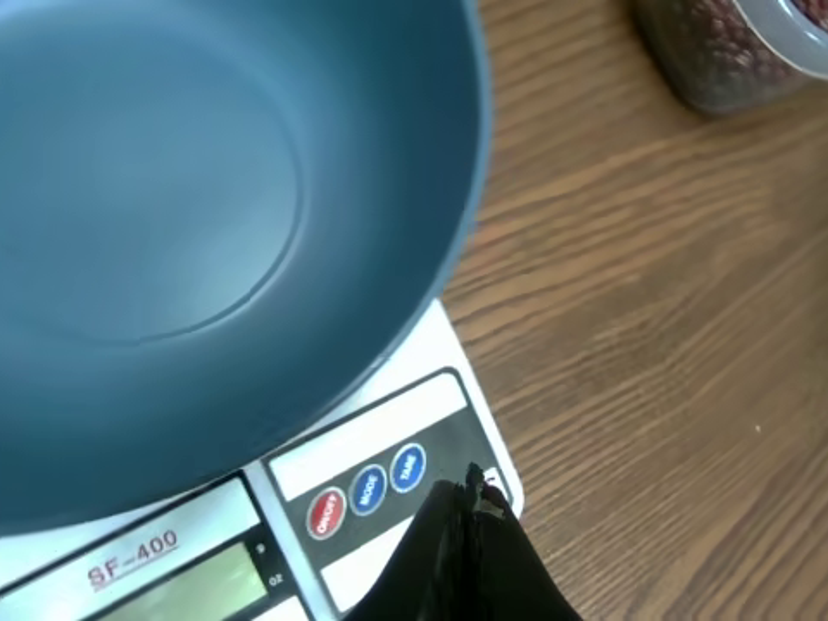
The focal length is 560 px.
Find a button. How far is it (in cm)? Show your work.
Position in the image: (368, 489)
Edges: (369, 466), (369, 513)
Apparent size = 513 − 466 = 47 px
Physical size ≈ 1.5 cm
Distance = focal length × physical size ÷ apparent size = 560 × 1.5 ÷ 47 = 17.9 cm
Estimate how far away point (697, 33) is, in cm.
24.9
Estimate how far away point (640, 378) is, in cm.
24.2
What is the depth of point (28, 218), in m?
0.145
